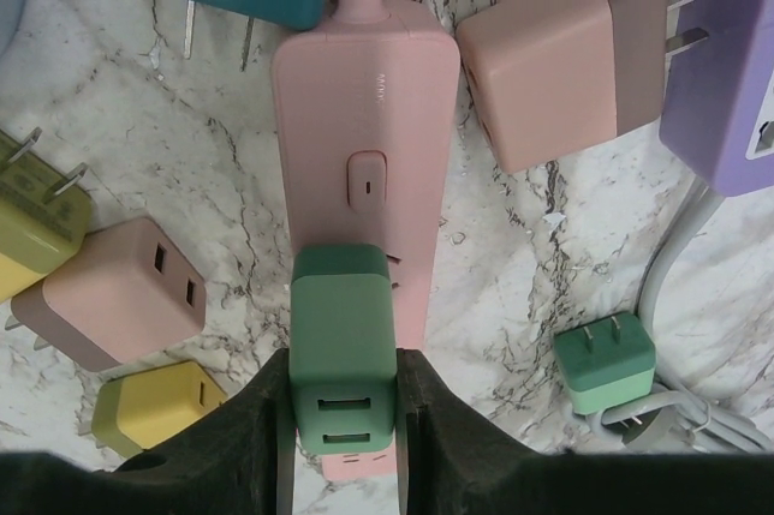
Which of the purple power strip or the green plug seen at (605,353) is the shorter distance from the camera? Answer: The purple power strip.
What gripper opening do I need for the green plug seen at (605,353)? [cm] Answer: Approx. 4.2 cm.
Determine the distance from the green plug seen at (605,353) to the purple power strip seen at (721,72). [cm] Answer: Approx. 13.5 cm.
